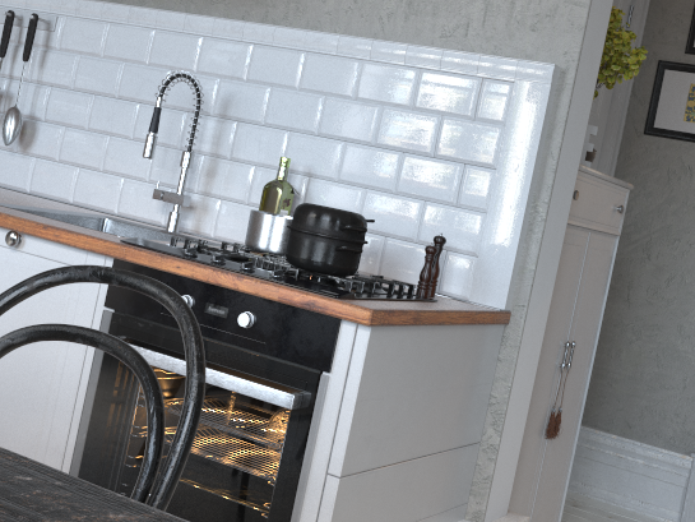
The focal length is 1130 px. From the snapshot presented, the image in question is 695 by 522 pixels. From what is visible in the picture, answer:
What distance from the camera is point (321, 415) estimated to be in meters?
2.39

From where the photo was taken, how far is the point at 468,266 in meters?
3.01

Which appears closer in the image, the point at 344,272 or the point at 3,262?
the point at 344,272

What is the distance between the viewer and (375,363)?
2.40 metres

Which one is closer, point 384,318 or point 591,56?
point 384,318

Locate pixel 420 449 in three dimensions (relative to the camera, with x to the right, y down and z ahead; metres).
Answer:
(0.17, 0.44, 2.69)

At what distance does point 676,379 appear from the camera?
4701 millimetres

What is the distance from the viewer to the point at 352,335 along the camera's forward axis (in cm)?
237

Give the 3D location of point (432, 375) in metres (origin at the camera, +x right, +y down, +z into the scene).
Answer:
(0.20, 0.27, 2.66)

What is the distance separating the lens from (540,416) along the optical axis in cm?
337

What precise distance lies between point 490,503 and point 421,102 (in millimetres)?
1097

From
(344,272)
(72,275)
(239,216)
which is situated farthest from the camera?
(239,216)

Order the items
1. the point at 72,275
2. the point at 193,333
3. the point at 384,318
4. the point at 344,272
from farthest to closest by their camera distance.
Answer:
the point at 344,272 > the point at 384,318 > the point at 72,275 > the point at 193,333

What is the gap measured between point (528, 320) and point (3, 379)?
1.33 meters

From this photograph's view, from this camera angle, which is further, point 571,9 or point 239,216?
point 239,216

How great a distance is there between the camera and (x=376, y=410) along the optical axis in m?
2.45

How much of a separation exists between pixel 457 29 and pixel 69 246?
1.19 meters

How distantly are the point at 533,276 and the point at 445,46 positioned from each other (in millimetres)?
693

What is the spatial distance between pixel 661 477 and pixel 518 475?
1.63 m

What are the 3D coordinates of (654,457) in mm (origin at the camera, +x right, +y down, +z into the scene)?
(1285, 822, 4692)

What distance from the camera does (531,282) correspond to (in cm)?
296

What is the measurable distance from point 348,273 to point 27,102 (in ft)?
5.73

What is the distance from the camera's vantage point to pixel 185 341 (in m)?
1.47
